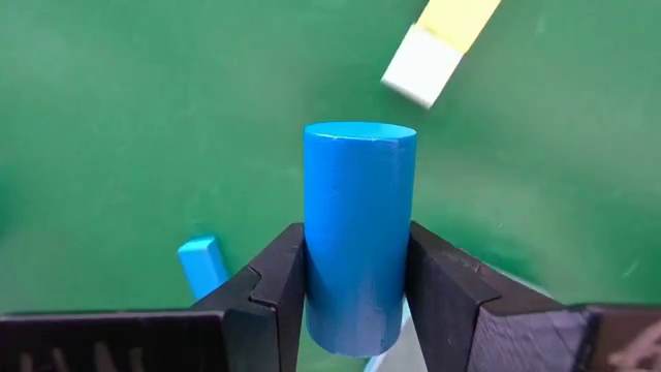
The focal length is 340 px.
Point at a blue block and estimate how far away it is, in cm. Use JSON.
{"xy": [198, 252], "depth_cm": 24.1}
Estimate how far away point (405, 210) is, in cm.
9.1
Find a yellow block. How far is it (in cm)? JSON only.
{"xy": [452, 19], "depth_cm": 17.0}
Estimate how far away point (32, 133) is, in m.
0.26
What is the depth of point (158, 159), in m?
0.24
